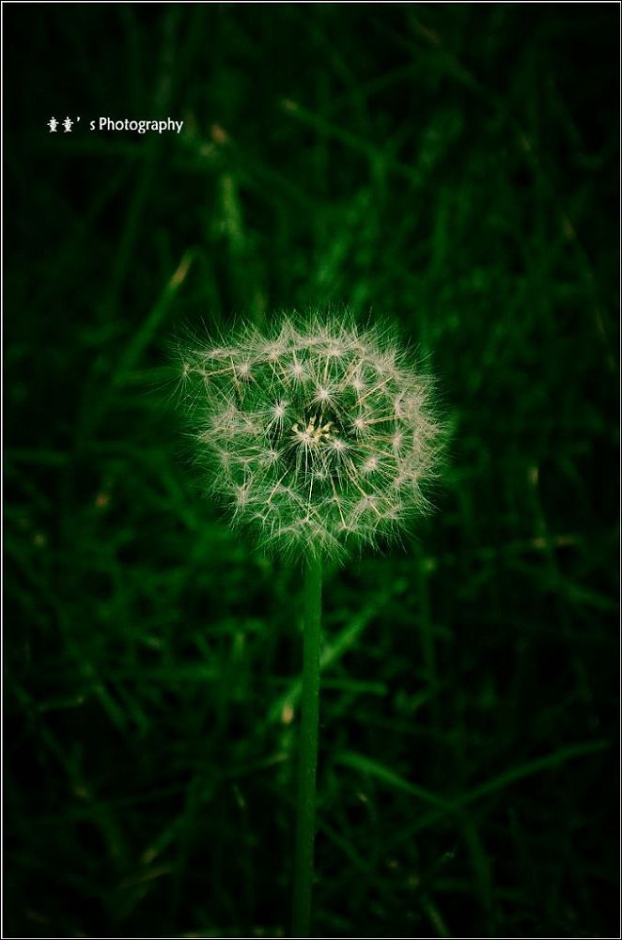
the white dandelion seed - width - 4.8 cm
